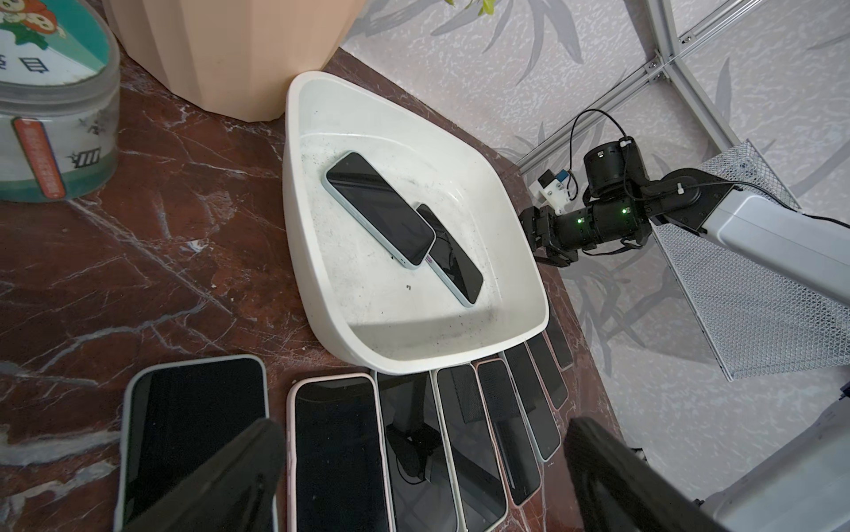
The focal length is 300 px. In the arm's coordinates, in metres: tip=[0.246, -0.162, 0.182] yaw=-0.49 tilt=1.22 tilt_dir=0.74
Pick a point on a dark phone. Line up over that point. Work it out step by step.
Dark phone: pixel (446, 252)
Spot straight below the gripper: (253, 463)
Error right in the image ≈ 0.173 m
Error up in the image ≈ 0.239 m
Image right, in the arm's axes = (cos(yaw), sin(yaw)) = (cos(-0.49), sin(-0.49)) = (0.882, -0.471)
Image up, in the arm's axes = (-sin(yaw), cos(yaw)) = (0.471, 0.882)
Move = error right × image right + error up × image up = 0.173 × (0.882, -0.471) + 0.239 × (0.471, 0.882) = (0.265, 0.129) m
Target = tip + move = (0.246, -0.162) + (0.265, 0.129) = (0.511, -0.033) m
Length of the move = √(0.265² + 0.129²) = 0.295 m
Lined up before moving (within 0.02 m)? 0.295 ≥ 0.02, so no
